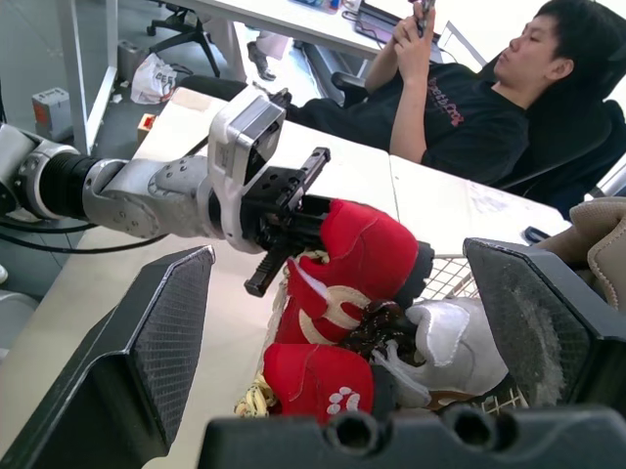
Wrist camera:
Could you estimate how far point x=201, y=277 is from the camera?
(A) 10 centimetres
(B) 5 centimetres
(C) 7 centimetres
A
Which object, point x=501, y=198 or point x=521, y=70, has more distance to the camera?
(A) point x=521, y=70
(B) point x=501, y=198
A
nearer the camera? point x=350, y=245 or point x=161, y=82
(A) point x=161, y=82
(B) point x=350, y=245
B
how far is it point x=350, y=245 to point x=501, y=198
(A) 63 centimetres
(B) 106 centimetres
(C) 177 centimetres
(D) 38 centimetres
A
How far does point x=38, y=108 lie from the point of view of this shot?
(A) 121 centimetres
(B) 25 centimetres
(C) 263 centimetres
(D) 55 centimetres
A
